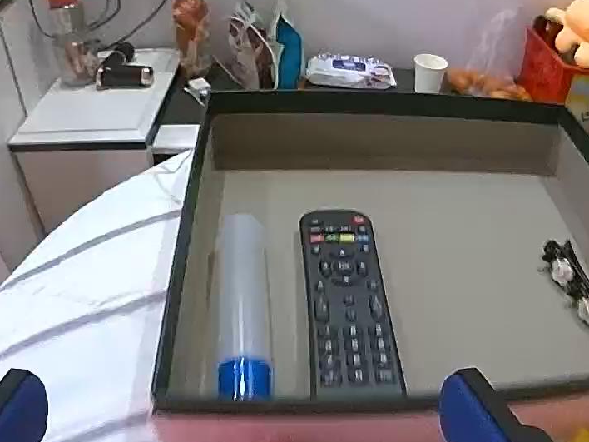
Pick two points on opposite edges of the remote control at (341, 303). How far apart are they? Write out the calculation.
Actual span ≈ 4.2 cm
Endpoints: (307, 306), (386, 300)
Apparent span = √((386 - 307)² + (306 - 300)²) = 79 px
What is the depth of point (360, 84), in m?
1.05
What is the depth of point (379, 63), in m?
1.11
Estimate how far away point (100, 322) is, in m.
0.28
